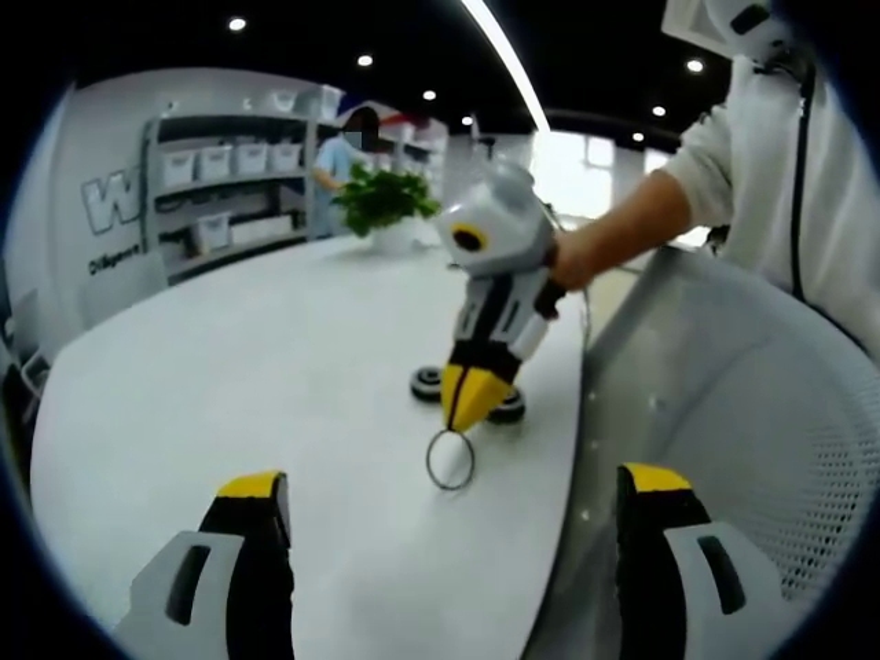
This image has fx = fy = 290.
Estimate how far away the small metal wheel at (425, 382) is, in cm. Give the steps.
True span ≈ 3.5 cm
Edges: (425, 367), (425, 402)
Apparent span = 402 − 367 = 35 px
Depth = focal length × true span / apparent span = 290 × 3.5 / 35 = 29.0 cm
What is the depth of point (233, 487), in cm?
7.1
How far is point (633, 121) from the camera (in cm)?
297.2
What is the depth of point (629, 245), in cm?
24.8
